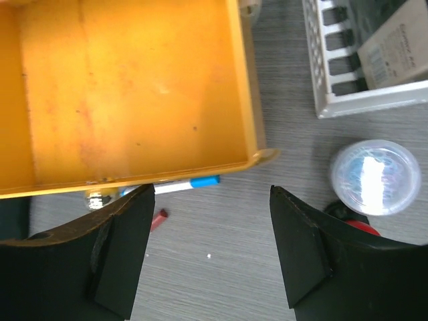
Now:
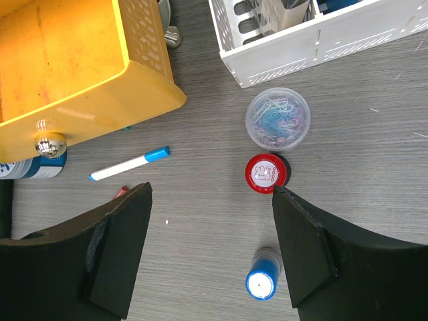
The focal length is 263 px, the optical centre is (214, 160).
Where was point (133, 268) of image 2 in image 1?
on the gripper
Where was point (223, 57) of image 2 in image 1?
[330, 101]
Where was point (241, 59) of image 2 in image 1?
[347, 103]
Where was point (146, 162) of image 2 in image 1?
[191, 187]
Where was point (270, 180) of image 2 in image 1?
hidden
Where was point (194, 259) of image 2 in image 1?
[238, 300]
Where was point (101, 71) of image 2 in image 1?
[162, 97]
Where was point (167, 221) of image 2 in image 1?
[209, 255]
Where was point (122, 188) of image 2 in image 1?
[160, 211]
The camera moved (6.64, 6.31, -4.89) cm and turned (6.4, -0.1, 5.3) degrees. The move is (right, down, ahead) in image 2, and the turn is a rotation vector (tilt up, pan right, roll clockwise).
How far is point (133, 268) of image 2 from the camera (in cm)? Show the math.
Same point in image 1: it moves with the camera, so can't triangulate
Depth by eye ≈ 12.0 cm
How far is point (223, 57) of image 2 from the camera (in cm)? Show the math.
Same point in image 1: (330, 101)
Lens distortion: small
Without the rotation = (330, 101) rotated by (-6.4, 0.1, -5.3) degrees = (324, 121)
Shift in x = 324 − 223 = 101 px
Pixels from centre = 324 − 214 = 110 px
Depth = (focal length × move right − pixels from centre × move ahead) / shift = (263 × 6.64 − 110 × (-4.89)) / 101 = (1746.32 − (-537.9)) / 101 = 2284.22 / 101 = 22.6 cm
